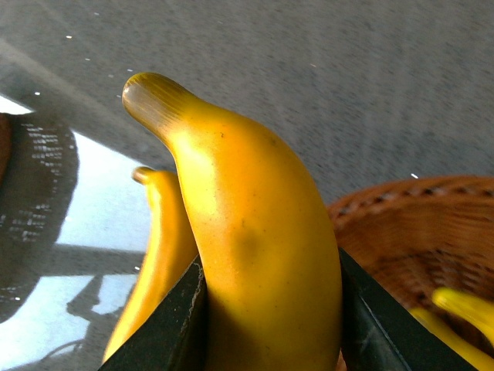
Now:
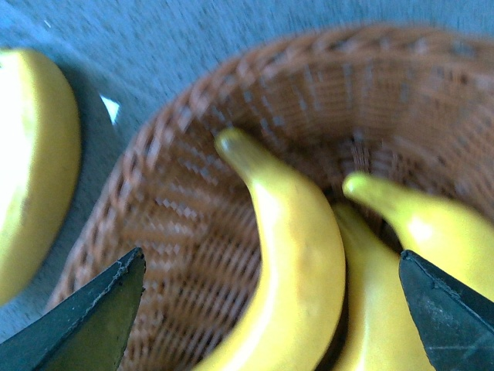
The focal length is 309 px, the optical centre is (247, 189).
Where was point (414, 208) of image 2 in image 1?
out of view
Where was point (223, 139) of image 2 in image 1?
hidden
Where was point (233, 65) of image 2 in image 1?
[345, 201]
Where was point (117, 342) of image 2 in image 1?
on the gripper
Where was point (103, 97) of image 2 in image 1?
hidden
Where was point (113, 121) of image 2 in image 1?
hidden
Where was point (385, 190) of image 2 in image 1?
[476, 304]
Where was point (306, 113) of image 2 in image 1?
[400, 232]
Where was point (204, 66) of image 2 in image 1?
hidden
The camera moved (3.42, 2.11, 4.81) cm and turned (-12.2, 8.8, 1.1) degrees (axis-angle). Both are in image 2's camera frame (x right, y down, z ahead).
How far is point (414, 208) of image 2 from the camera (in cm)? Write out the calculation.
In image 1: out of view, so can't triangulate
Estimated depth: about 13.7 cm
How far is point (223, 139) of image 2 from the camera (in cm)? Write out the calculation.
In image 1: hidden, so can't triangulate
Estimated depth: about 14.1 cm
